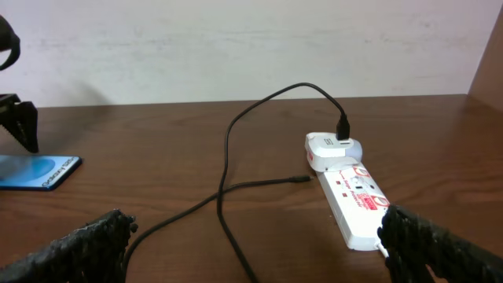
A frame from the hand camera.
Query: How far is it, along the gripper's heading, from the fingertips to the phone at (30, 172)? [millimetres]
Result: 253 mm.
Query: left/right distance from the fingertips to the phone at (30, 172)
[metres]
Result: 0.333 m left.
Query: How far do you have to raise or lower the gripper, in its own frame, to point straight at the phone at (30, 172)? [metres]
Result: 0.132 m down.
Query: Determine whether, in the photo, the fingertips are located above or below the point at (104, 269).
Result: Above.
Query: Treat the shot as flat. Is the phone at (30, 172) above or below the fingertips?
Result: Above.
